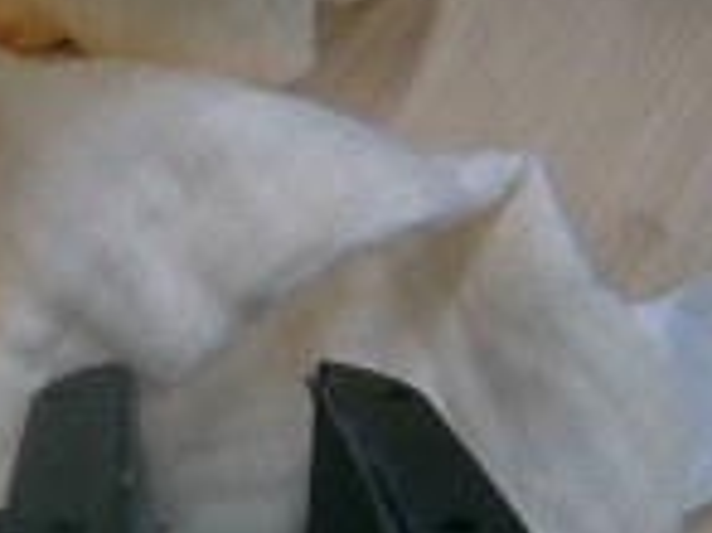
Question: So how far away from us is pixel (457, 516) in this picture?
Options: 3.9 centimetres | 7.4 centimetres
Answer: 7.4 centimetres

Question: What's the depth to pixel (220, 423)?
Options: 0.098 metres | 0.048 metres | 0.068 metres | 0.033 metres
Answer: 0.098 metres

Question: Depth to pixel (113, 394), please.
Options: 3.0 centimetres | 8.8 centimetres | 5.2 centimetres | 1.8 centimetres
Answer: 8.8 centimetres

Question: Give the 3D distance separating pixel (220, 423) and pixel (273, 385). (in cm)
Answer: 0.7 centimetres

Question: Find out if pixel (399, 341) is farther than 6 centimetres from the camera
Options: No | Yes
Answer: Yes

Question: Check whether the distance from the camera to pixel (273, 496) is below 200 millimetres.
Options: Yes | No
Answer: Yes

